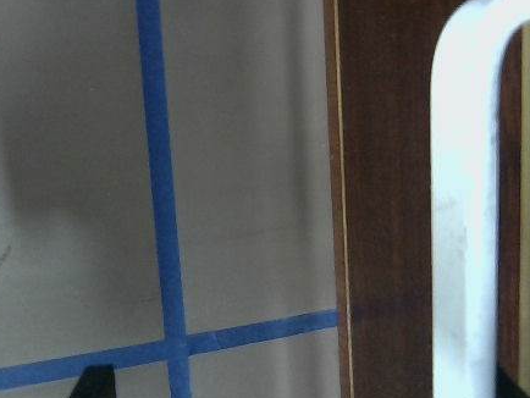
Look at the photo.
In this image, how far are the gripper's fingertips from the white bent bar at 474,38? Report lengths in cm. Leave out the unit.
10.2

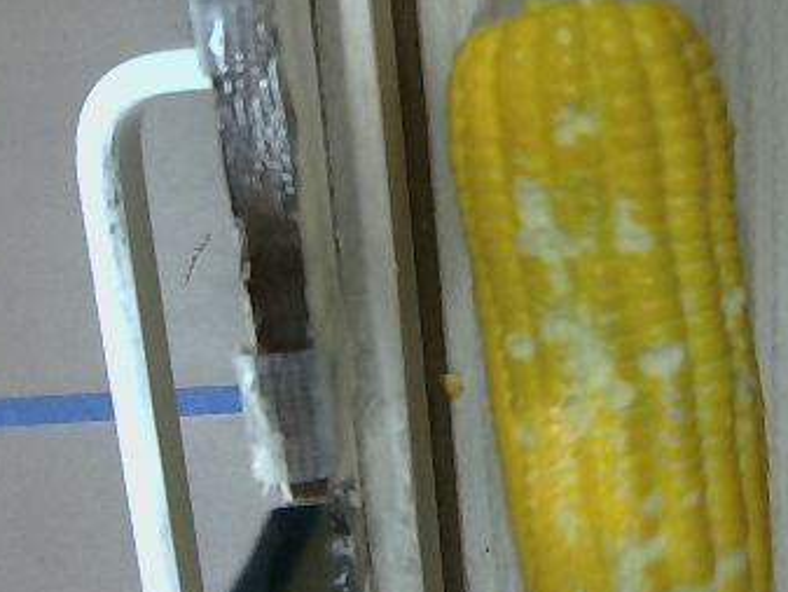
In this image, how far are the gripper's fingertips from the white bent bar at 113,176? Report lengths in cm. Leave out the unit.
10.4

